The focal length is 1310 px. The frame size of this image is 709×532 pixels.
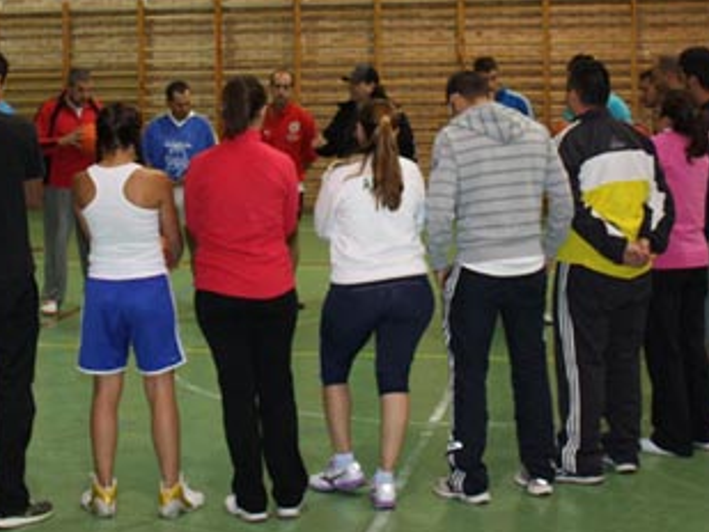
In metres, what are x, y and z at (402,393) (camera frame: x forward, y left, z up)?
(5.53, -0.20, -0.53)

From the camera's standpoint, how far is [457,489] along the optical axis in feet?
18.9

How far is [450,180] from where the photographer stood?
18.1 feet

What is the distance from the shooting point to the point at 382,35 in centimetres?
1852

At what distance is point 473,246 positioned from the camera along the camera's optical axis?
5.52 m

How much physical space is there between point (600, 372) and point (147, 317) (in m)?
2.05

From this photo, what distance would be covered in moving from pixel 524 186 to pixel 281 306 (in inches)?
44.9

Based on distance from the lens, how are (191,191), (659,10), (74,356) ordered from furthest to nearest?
(659,10), (74,356), (191,191)

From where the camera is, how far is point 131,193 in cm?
517

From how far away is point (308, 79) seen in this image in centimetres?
1873

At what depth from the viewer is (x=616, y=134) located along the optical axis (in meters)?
5.86

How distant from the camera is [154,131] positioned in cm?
945

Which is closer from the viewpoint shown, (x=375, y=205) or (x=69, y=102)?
(x=375, y=205)

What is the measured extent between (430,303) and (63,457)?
7.10ft

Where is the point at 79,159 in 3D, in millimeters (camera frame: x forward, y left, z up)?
(10309, 2188, 849)

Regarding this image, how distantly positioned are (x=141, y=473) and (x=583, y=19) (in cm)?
1339

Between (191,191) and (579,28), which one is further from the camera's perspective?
(579,28)

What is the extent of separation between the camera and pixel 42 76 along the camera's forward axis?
19142 mm

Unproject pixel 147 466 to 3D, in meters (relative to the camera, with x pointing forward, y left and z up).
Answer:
(6.29, 0.99, -0.97)

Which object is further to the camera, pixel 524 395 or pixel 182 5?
pixel 182 5

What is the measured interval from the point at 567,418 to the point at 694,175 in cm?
136

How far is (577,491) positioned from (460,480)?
0.56 metres

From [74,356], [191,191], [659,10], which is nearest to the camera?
[191,191]
